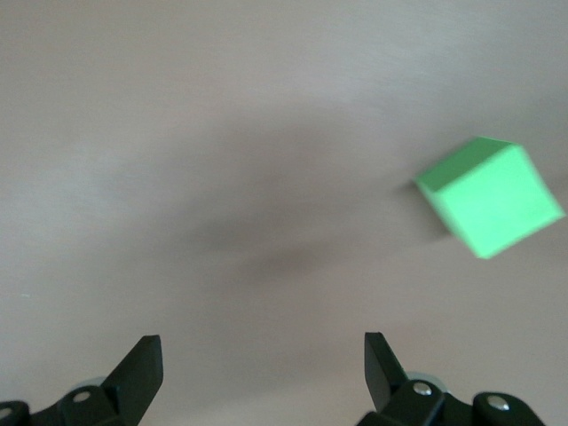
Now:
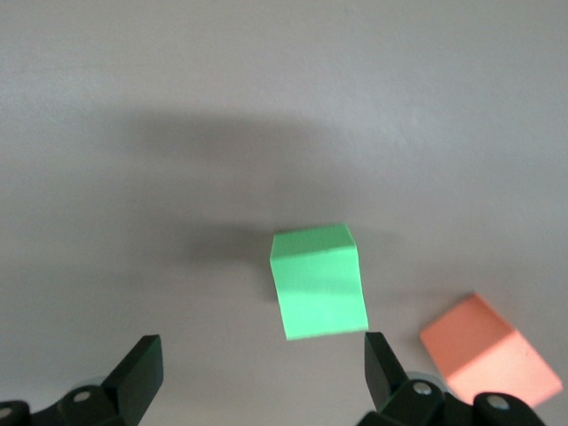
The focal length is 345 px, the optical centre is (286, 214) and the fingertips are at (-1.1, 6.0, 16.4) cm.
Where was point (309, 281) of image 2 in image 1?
[483, 196]
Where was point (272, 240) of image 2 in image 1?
[418, 183]
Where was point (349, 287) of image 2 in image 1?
[527, 183]
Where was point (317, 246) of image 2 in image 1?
[473, 162]
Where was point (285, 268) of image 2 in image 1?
[455, 194]
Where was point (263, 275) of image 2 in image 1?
[421, 219]
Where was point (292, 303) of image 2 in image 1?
[474, 224]
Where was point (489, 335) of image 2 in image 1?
out of view
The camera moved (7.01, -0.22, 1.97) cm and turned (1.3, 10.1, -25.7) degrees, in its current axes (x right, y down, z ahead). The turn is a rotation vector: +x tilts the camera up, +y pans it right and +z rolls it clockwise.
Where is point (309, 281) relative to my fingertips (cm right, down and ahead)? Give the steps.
Same point in image 1: (483, 196)
Lens distortion: small
Corrected for the turn = (483, 196) rotated by (-1.3, -10.1, 25.7) degrees = (399, 273)
Shift in x = 399 - 309 = 90 px
Pixels from centre = 399 - 286 = 113 px
Depth = (focal length * move right - pixels from centre * move ahead) / shift = (345 * 7.01 - 113 * 1.97) / 90 = (2418.45 - 222.61) / 90 = 2195.84 / 90 = 24.4 cm
Right of the camera = (x - centre x) * depth / focal length = (309 - 286) * 24.4 / 345 = 1.6 cm
Down from the camera = (y - centre y) * depth / focal length = (281 - 214) * 24.4 / 345 = 4.7 cm
Offset = (right, down, depth) - fingertips = (1.6, 4.7, 24.4) - (-1.1, 6.0, 16.4) = (2.7, -1.3, 8.0) cm
Between the fingers? no
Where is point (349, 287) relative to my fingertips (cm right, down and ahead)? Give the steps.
Same point in image 1: (527, 183)
Lens distortion: small
Corrected for the turn = (527, 183) rotated by (-1.3, -10.1, 25.7) degrees = (437, 278)
Shift in x = 437 - 349 = 88 px
Pixels from centre = 437 - 286 = 151 px
Depth = (focal length * move right - pixels from centre * move ahead) / shift = (345 * 7.01 - 151 * 1.97) / 88 = (2418.45 - 297.47) / 88 = 2120.98 / 88 = 24.1 cm
Right of the camera = (x - centre x) * depth / focal length = (349 - 286) * 24.1 / 345 = 4.4 cm
Down from the camera = (y - centre y) * depth / focal length = (287 - 214) * 24.1 / 345 = 5.1 cm
Offset = (right, down, depth) - fingertips = (4.4, 5.1, 24.1) - (-1.1, 6.0, 16.4) = (5.5, -0.9, 7.7) cm
Between the fingers? no
